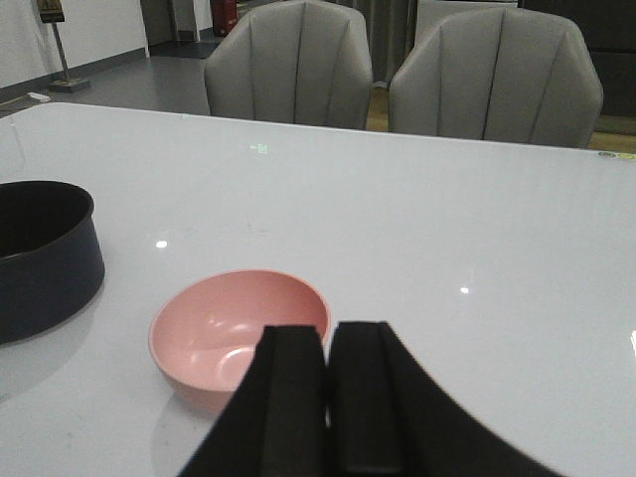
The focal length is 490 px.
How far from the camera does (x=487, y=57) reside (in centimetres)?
120.2

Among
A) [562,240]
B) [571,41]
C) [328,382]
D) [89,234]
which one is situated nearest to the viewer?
[328,382]

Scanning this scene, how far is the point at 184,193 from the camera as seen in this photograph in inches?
27.19

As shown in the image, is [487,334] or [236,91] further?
[236,91]

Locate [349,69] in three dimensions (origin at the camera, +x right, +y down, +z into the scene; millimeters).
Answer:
(88, -406, 1264)

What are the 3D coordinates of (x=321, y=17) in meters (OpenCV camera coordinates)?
(0.017, -0.564, 1.326)

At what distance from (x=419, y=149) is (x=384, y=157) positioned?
72 millimetres

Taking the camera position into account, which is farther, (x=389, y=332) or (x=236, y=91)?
(x=236, y=91)

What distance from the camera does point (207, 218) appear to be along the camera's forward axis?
24.65 inches

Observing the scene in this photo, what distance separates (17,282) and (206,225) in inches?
9.42

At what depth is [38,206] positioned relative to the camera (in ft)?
1.75

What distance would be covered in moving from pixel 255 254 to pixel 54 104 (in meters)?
0.78

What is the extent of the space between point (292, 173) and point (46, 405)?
1.519 ft

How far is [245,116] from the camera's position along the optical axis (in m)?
1.42

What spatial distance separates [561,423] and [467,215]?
0.31 metres

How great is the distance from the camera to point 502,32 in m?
1.19

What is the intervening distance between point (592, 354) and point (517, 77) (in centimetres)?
92.9

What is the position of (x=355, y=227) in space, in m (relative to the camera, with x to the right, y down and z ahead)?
(0.049, 0.000, 0.601)

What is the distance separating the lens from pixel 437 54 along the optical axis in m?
1.20

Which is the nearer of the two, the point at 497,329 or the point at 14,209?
the point at 497,329

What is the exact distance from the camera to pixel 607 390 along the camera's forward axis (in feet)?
1.25

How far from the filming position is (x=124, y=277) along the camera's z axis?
0.52 m

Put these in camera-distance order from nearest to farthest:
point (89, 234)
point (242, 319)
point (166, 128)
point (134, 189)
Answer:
1. point (242, 319)
2. point (89, 234)
3. point (134, 189)
4. point (166, 128)
